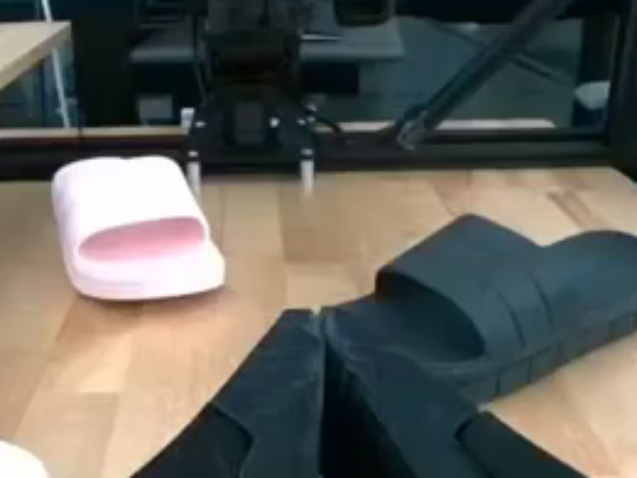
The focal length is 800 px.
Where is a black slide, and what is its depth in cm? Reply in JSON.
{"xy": [496, 305], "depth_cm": 40.4}
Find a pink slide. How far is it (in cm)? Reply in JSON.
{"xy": [143, 256], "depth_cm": 52.8}
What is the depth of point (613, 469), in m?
0.356
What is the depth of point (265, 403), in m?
0.074
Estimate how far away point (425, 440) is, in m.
0.067
